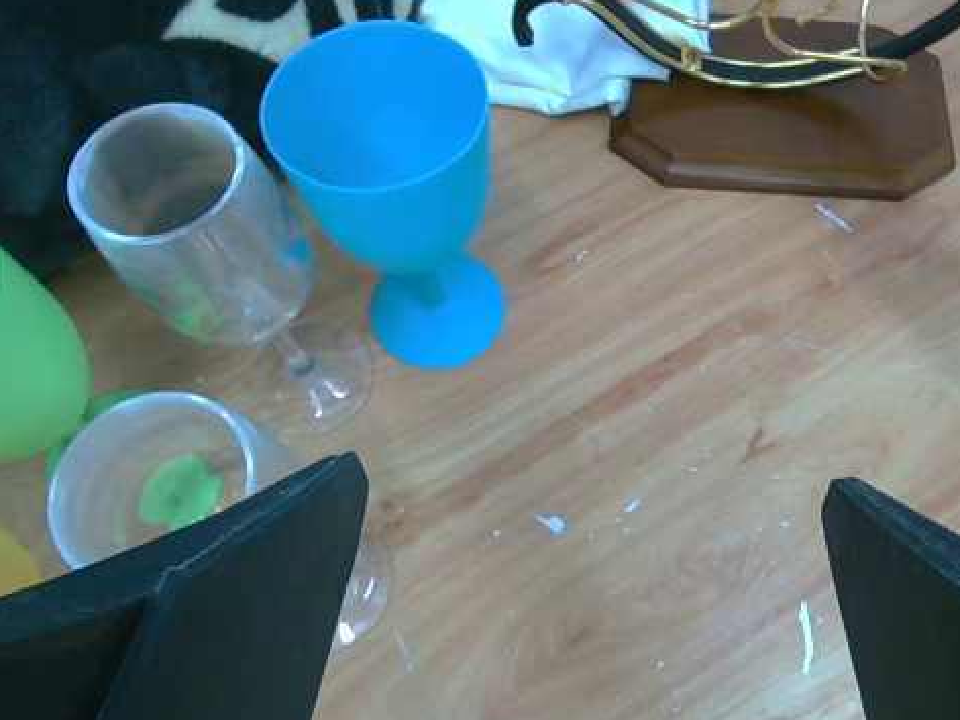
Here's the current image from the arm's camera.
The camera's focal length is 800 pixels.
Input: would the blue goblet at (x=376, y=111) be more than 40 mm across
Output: Yes
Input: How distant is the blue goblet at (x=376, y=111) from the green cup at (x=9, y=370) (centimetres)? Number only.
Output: 17.1
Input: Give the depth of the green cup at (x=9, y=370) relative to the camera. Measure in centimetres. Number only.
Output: 27.1
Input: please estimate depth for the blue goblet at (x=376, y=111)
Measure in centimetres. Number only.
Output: 34.2
